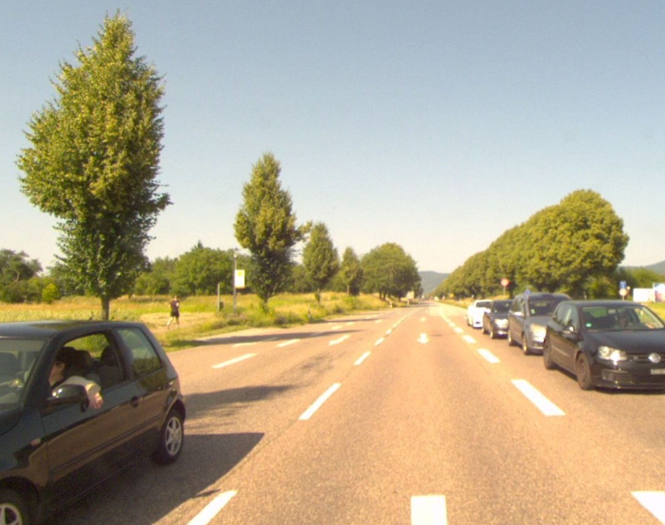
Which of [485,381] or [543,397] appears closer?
[543,397]

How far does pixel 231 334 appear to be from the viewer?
29.4m

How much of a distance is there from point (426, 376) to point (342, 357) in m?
4.90

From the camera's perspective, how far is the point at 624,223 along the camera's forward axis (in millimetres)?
71808

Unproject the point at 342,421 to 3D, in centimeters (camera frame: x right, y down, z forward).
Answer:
(19, 216, 762)

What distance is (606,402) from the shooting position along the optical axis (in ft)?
26.3

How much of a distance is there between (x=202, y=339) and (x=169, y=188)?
8502 millimetres

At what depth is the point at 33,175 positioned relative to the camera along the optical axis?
19.3m

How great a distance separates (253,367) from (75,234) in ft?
27.8

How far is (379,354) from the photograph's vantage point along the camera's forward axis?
16.4 meters

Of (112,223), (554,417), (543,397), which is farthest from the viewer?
(112,223)

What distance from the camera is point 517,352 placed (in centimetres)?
1574

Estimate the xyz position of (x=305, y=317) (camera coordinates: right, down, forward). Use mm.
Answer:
(-1803, 4628, 48200)

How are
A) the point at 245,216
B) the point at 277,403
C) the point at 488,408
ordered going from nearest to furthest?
the point at 488,408
the point at 277,403
the point at 245,216

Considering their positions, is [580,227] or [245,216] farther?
[580,227]

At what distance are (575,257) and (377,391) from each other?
68092 mm

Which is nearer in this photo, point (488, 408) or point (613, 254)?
point (488, 408)

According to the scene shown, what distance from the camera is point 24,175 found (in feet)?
64.2

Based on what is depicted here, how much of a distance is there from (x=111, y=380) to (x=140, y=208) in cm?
1634

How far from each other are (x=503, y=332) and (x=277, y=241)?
70.8 ft

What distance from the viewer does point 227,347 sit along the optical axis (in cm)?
2114

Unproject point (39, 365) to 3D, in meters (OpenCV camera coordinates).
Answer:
(-2.00, 0.73, 4.29)

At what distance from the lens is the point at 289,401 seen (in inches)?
376
